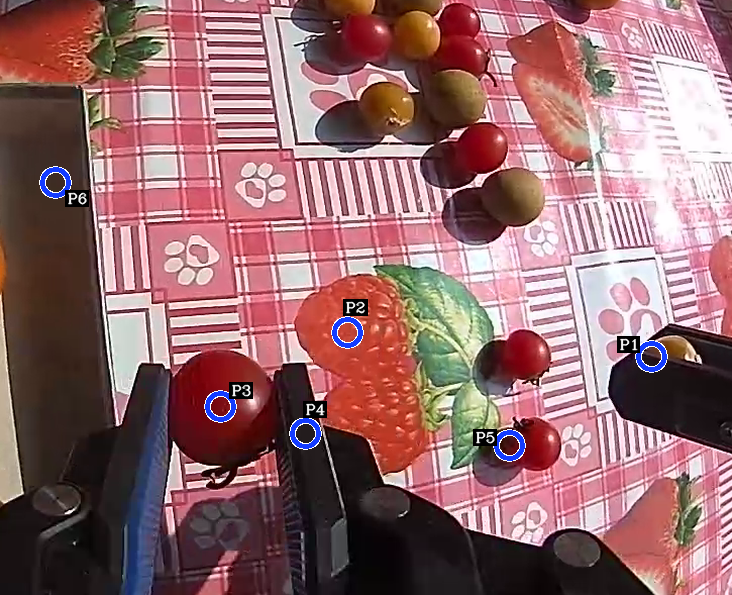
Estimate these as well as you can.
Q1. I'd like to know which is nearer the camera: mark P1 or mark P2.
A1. mark P1

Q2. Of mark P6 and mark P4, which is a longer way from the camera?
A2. mark P6

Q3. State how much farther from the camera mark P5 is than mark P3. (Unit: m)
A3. 0.137 m

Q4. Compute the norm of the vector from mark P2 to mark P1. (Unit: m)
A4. 0.118 m

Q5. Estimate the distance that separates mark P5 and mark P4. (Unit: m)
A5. 0.167 m

